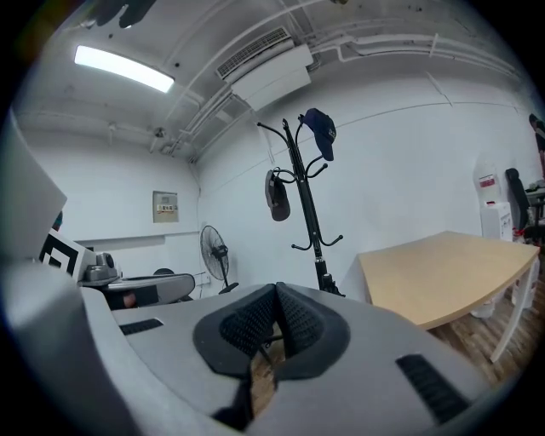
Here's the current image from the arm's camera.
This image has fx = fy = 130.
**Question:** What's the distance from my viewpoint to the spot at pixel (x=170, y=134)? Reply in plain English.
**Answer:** The camera is 1.7 m from the spot at pixel (x=170, y=134).

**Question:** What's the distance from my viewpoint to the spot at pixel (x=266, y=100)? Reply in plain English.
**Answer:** The camera is 1.5 m from the spot at pixel (x=266, y=100).

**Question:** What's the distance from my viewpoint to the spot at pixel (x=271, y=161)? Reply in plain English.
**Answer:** The camera is 1.7 m from the spot at pixel (x=271, y=161).

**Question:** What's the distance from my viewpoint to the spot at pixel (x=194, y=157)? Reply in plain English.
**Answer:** The camera is 2.5 m from the spot at pixel (x=194, y=157).

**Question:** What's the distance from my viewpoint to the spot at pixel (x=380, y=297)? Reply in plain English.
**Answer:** The camera is 0.5 m from the spot at pixel (x=380, y=297).

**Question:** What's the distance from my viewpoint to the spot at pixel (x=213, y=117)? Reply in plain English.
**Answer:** The camera is 1.7 m from the spot at pixel (x=213, y=117).

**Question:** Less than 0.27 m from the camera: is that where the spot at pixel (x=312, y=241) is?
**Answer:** no

